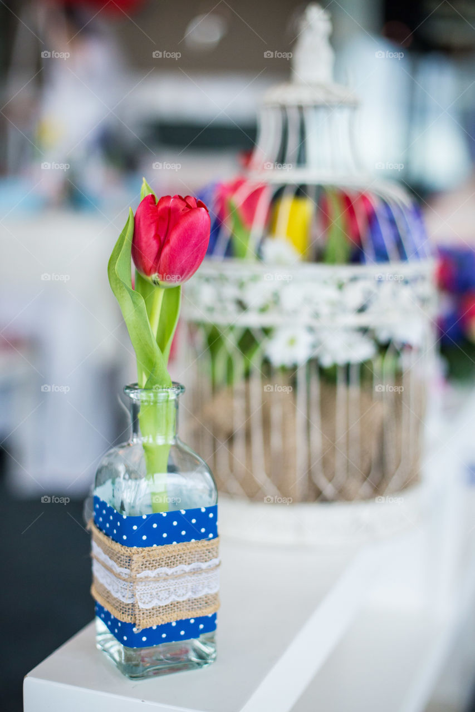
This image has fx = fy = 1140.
Question: will need to grip the clear glass bottle seen at x=147, y=500, how wide is it
Answer: around 6.1 centimetres

Question: Determine whether the blue polka dot ribbon seen at x=156, y=538 is wider than 10 centimetres.
Answer: no

Question: How far is the blue polka dot ribbon seen at x=156, y=538 located from the green leaf seen at x=135, y=311?
Answer: around 11.8 centimetres

Question: Report the longest visible dimension of the clear glass bottle seen at x=147, y=500.
Answer: around 15.0 centimetres

